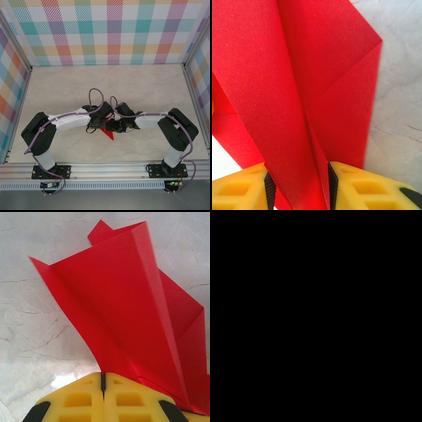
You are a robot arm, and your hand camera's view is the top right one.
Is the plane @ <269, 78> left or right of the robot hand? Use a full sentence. With the gripper as reference, the plane @ <269, 78> sits to the left.
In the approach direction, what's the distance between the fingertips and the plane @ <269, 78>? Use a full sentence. To be level with the plane @ <269, 78>, the gripper must still advance 0.009 m.
